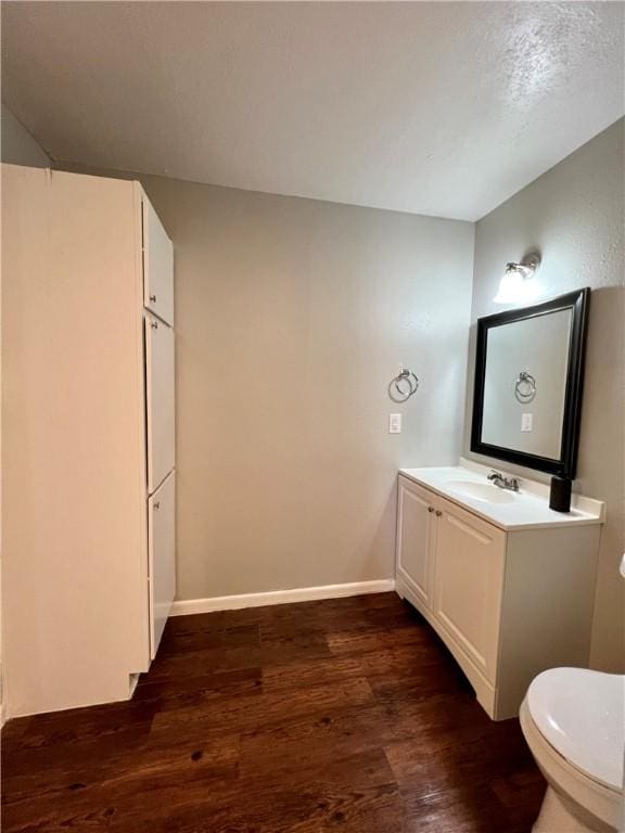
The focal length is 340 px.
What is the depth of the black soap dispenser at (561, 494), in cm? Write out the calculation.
Endpoints: (561, 476), (559, 513)
True span ≈ 15.8 cm
Apparent span = √((561 - 559)² + (513 - 476)²) = 37 px
Depth = focal length × true span / apparent span = 340 × 15.8 / 37 = 145.2 cm
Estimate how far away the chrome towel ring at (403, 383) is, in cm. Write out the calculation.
Endpoints: (390, 399), (415, 374)
True span ≈ 22.7 cm
Apparent span = √((415 - 390)² + (399 - 374)²) = 35 px
Depth = focal length × true span / apparent span = 340 × 22.7 / 35 = 220.5 cm
